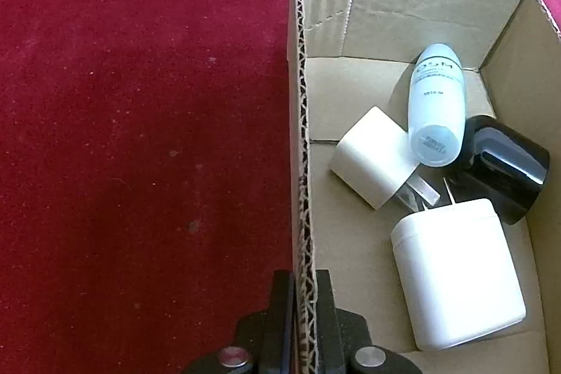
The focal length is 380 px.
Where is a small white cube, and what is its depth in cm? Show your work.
Position in the image: (374, 165)
Edge pixels: (349, 186), (402, 129)
Apparent size = sqrt((402 - 349)^2 + (186 - 129)^2) = 78 px
Real size ≈ 3.0 cm
Depth = focal length * real size / apparent size = 380 * 3.0 / 78 = 14.6 cm
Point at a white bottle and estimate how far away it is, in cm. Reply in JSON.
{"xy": [435, 106], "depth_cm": 13.1}
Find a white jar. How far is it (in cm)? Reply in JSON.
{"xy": [459, 276], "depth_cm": 12.2}
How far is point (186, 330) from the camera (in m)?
0.13
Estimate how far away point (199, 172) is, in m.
0.17
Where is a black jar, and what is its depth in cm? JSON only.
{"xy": [505, 168], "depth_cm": 13.7}
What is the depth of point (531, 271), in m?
0.15
